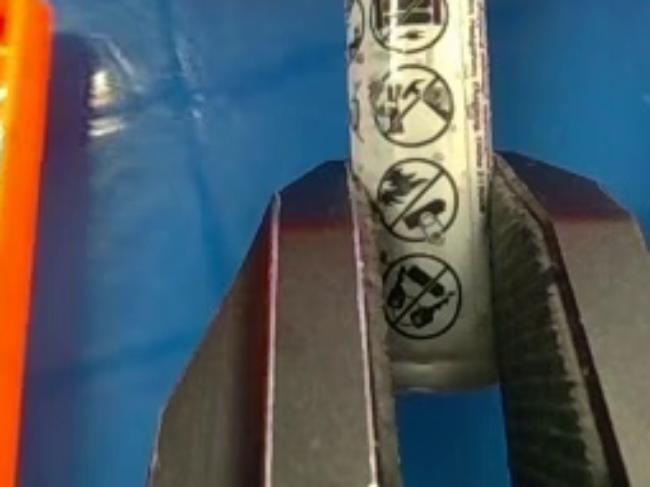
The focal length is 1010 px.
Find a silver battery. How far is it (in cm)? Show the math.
Position in the image: (416, 3)
Edge pixels: (354, 142), (491, 135)
Apparent span = √((491 − 354)² + (142 − 135)²) = 137 px
True span ≈ 1.3 cm
Depth = focal length × true span / apparent span = 1010 × 1.3 / 137 = 9.6 cm
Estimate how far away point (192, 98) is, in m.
0.116
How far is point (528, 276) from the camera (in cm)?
7.8
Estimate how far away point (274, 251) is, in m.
0.080
